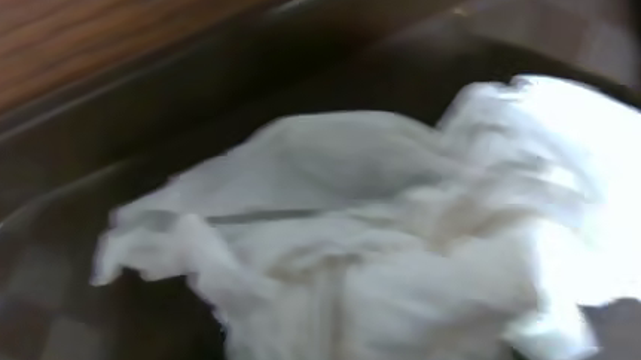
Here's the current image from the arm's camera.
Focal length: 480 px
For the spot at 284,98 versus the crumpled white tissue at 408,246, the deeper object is the spot at 284,98.
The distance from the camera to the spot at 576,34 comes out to 98 mm.
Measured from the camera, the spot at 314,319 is 78 mm away.
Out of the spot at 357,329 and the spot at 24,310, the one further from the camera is the spot at 24,310.
